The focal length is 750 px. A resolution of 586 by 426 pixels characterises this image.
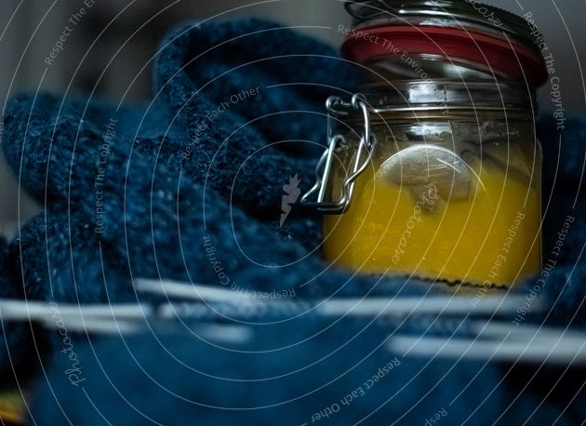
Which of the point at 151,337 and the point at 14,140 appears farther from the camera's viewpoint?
the point at 14,140

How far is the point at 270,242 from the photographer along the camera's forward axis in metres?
0.26

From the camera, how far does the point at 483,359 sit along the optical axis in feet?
0.76

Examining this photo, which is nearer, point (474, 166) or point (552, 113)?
point (474, 166)

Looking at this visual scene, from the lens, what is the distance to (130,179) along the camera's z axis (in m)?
0.25

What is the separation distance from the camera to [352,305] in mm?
230

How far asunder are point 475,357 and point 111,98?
0.58ft

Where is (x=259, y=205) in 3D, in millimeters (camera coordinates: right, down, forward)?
(-14, -3, 303)

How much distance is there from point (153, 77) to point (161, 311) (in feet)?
0.35

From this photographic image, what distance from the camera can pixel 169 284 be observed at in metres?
0.25

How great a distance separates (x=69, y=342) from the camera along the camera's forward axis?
24 cm

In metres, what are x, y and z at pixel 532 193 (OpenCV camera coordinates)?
(0.09, -0.01, 0.28)

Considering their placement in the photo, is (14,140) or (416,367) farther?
(14,140)

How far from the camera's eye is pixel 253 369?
0.22 m

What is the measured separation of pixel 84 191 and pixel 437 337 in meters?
0.13

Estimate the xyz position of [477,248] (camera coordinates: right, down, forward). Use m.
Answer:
(0.06, 0.01, 0.26)

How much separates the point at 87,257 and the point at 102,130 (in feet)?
0.17

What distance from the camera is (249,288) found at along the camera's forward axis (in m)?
0.24

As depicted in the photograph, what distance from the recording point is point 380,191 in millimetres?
267

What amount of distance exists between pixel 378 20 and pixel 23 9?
127mm

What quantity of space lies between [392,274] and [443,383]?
0.14 ft
